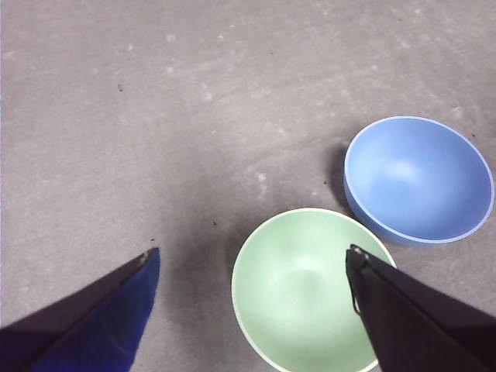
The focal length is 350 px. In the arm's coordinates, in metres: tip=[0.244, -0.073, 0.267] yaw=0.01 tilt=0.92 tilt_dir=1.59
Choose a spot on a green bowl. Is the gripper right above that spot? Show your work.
Green bowl: at (298, 321)
Where the gripper would land: (259, 340)
Offset right in the image ≈ 0.038 m
Offset up in the image ≈ 0.026 m
Image right, in the arm's axes = (cos(yaw), sin(yaw)) = (cos(0.01), sin(0.01)) = (1.000, 0.010)
Image up, in the arm's axes = (-sin(yaw), cos(yaw)) = (-0.010, 1.000)
Move = offset right · image right + offset up · image up = 0.038 · (1.000, 0.010) + 0.026 · (-0.010, 1.000) = (0.038, 0.026) m
Goal = tip + move = (0.244, -0.073) + (0.038, 0.026) = (0.282, -0.047) m
Distance to move = √(0.038² + 0.026²) = 0.046 m
Lined up (within 0.02 m)? 0.046 ≥ 0.02, so no
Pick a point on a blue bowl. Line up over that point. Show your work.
Blue bowl: at (419, 185)
Where the gripper would land: (259, 340)
Offset right in the image ≈ 0.197 m
Offset up in the image ≈ 0.181 m
Image right, in the arm's axes = (cos(yaw), sin(yaw)) = (cos(0.01), sin(0.01)) = (1.000, 0.010)
Image up, in the arm's axes = (-sin(yaw), cos(yaw)) = (-0.010, 1.000)
Move = offset right · image right + offset up · image up = 0.197 · (1.000, 0.010) + 0.181 · (-0.010, 1.000) = (0.195, 0.183) m
Goal = tip + move = (0.244, -0.073) + (0.195, 0.183) = (0.439, 0.110) m
Distance to move = √(0.195² + 0.183²) = 0.267 m
Lined up already (within 0.02 m)? 0.267 ≥ 0.02, so no
